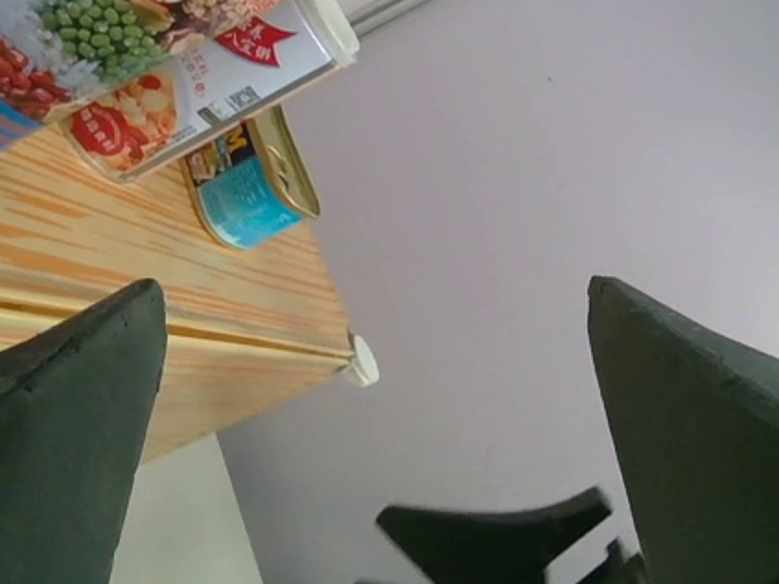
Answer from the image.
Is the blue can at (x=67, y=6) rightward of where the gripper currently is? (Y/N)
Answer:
N
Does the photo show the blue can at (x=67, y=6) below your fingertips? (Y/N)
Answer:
N
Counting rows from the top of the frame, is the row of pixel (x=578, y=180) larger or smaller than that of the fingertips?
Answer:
smaller
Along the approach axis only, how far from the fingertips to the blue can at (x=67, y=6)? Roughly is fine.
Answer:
9 centimeters
